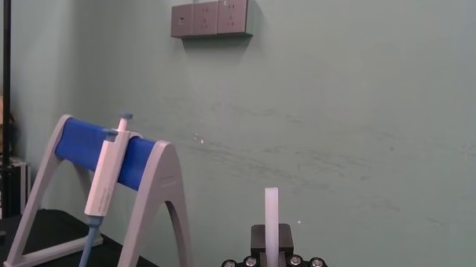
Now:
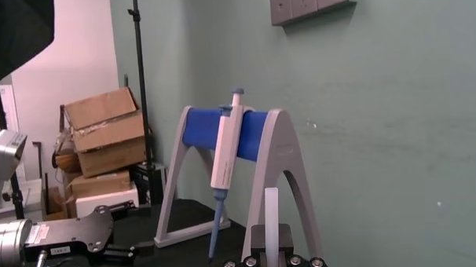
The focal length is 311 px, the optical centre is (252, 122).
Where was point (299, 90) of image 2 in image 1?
[191, 105]
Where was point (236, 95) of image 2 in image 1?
[123, 120]
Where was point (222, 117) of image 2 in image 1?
[106, 141]
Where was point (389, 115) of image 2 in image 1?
[268, 143]
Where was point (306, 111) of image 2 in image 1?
[195, 126]
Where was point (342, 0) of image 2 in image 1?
[240, 31]
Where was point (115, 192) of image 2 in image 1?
out of view
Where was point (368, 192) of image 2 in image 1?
[243, 209]
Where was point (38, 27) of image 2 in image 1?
out of view
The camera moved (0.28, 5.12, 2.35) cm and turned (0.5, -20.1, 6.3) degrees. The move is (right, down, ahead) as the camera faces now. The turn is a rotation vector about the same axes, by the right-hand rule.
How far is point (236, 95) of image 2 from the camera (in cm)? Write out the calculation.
In image 1: (123, 120)
Lens distortion: small
With the camera's turn undone = (123, 120) rotated by (-0.5, 20.1, -6.3) degrees = (239, 130)
Disparity in y = 130 - 95 = 35 px
Pixels from centre = 130 - 122 = 8 px
Depth = (focal length * move down - pixels from centre * move ahead) / disparity = (311 * 5.12 - 8 * 2.35) / 35 = (1592.32 - 18.8) / 35 = 1573.52 / 35 = 45.0 cm
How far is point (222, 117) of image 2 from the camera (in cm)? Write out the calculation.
In image 1: (106, 141)
Lens distortion: small
With the camera's turn undone = (106, 141) rotated by (-0.5, 20.1, -6.3) degrees = (227, 151)
Disparity in y = 151 - 117 = 34 px
Pixels from centre = 151 - 122 = 29 px
Depth = (focal length * move down - pixels from centre * move ahead) / disparity = (311 * 5.12 - 29 * 2.35) / 34 = (1592.32 - 68.15) / 34 = 1524.17 / 34 = 44.8 cm
